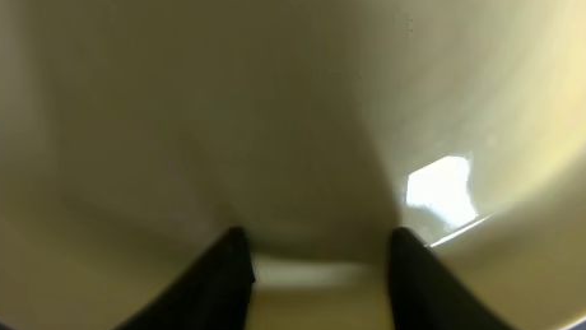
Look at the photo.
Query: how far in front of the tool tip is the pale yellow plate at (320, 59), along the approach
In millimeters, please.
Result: 19
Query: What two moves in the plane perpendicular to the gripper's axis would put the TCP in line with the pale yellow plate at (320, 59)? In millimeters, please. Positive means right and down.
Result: [2, -40]
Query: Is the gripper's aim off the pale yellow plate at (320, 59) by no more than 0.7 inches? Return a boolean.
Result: False
